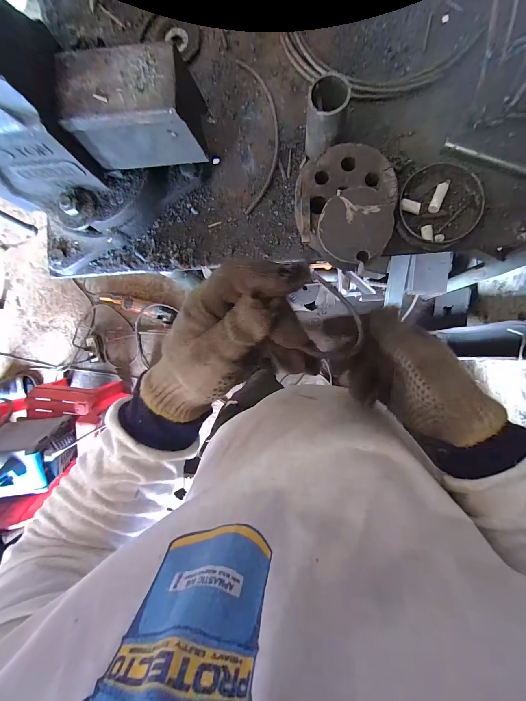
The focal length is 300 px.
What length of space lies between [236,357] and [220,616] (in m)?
0.140

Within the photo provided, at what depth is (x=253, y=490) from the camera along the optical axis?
22.5 cm

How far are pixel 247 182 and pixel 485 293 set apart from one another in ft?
3.011

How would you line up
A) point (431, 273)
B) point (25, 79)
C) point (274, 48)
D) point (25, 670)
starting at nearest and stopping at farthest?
point (25, 670), point (25, 79), point (274, 48), point (431, 273)

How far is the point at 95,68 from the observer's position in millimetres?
255

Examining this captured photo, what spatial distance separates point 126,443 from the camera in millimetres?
240

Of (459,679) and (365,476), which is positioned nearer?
(459,679)

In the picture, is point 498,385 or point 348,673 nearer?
point 348,673

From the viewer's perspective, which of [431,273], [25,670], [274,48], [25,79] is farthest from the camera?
[431,273]

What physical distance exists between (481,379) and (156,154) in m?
1.119

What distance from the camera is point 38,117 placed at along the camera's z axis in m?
0.242

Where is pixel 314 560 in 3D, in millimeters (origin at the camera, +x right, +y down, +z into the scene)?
(31, 127, 178)

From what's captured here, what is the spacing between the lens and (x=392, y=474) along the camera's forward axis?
24.0 cm

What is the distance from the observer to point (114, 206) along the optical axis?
345 millimetres

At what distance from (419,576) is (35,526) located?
0.951 ft

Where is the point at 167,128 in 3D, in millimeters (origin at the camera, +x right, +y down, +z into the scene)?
(-87, -204, 271)

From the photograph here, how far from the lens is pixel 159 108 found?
0.252m

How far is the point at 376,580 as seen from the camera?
17.4cm

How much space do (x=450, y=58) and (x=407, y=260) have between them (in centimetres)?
64.3

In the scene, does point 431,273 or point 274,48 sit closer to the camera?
point 274,48

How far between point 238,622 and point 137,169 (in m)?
0.412

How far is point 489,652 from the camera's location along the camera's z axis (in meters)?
0.144

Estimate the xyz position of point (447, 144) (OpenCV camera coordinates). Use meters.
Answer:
(0.211, -0.235, 0.338)
